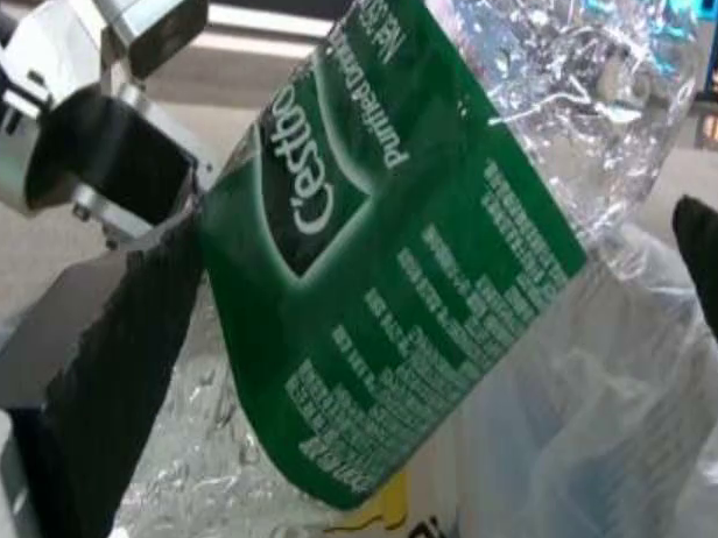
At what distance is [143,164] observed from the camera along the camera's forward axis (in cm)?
20.0

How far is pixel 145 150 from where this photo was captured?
0.200 m

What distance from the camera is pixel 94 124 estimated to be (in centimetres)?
19.9

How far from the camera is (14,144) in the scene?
7.90 inches

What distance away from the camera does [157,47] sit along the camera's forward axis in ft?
0.766

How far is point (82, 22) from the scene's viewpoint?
210 mm

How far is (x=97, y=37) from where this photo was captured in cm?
21.0

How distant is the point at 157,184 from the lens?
0.204 meters

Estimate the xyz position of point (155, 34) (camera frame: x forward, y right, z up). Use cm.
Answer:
(22.5, -8.0, 7.0)

